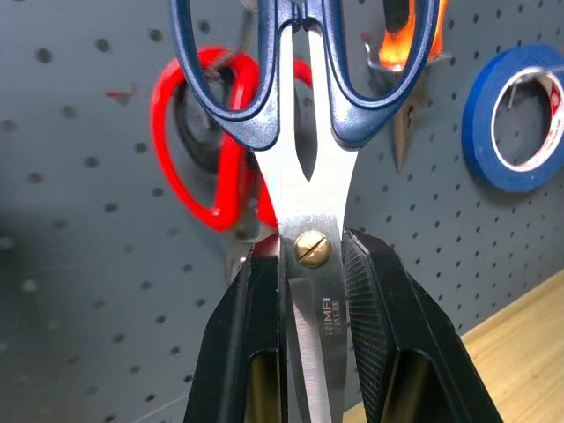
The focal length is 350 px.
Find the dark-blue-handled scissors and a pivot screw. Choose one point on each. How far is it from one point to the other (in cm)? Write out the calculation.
Dark-blue-handled scissors: pixel (308, 206), depth ≈ 9.4 cm
Pivot screw: pixel (312, 248), depth ≈ 9.6 cm
Gap in the image plane ≈ 1.2 cm
Depth gap = 9.6 - 9.4 = 0.2 cm
Distance = sqrt(gap in the image plane^2 + depth gap^2) = sqrt(1.2^2 + 0.2^2) = 1.2 cm
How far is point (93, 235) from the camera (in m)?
0.190
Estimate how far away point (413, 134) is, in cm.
25.2
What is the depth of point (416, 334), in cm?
6.3
